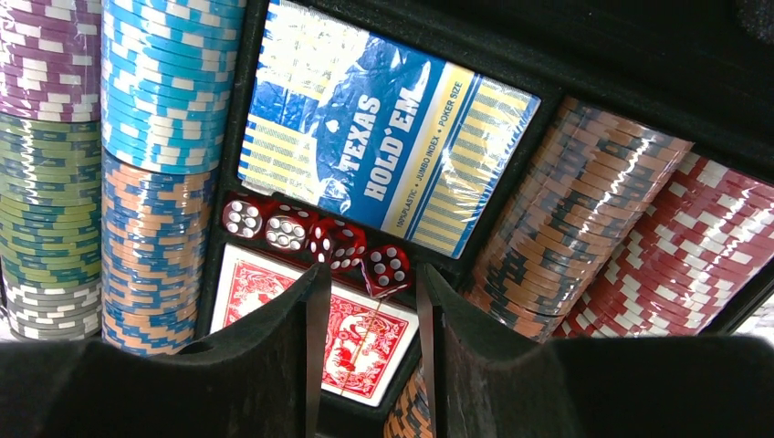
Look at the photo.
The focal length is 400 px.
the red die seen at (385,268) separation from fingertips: 1 cm
